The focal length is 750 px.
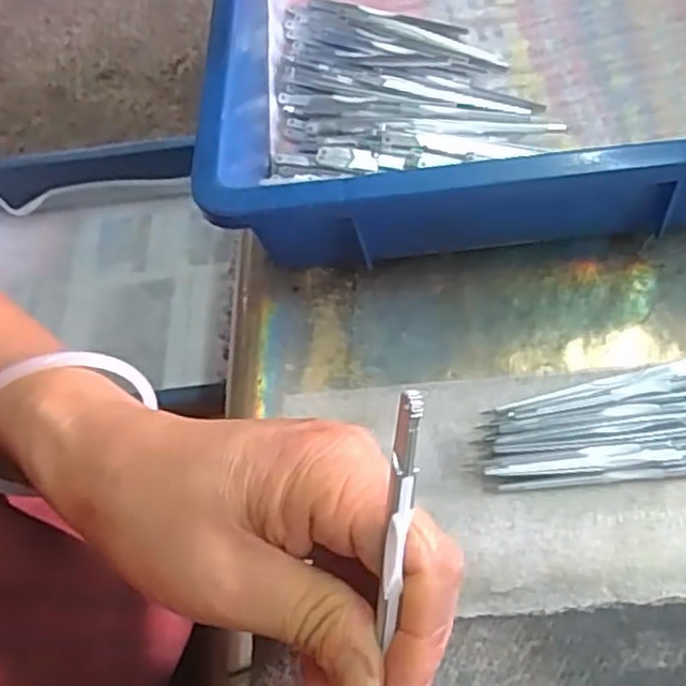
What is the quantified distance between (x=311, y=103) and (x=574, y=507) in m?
0.27

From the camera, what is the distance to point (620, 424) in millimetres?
319

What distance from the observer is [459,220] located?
1.127 feet

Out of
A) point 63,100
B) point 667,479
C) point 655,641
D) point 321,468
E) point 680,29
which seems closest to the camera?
point 321,468

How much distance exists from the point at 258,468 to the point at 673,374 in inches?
8.46

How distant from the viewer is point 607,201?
0.33 metres

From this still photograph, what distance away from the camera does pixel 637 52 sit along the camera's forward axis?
16.52 inches

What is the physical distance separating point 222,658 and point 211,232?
537 millimetres

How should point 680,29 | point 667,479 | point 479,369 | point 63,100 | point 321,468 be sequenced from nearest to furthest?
point 321,468
point 667,479
point 479,369
point 680,29
point 63,100

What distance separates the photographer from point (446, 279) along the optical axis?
387 millimetres

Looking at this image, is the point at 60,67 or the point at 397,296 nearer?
the point at 397,296

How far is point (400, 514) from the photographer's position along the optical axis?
18.6 cm

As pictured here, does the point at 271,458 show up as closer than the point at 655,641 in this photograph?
Yes

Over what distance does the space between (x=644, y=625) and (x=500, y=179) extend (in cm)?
18.3

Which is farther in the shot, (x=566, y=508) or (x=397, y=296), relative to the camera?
(x=397, y=296)

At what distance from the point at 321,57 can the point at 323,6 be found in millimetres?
49

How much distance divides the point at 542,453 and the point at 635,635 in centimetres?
9.8

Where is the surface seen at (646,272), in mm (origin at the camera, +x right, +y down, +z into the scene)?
(155, -36, 362)

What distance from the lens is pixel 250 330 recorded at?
39.0 cm

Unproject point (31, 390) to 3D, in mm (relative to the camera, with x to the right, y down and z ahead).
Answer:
(-98, 15, 257)

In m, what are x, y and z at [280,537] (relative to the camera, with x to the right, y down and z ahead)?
(-0.016, 0.053, 0.212)

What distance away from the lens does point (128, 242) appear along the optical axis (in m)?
0.82

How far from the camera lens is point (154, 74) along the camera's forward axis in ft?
4.39
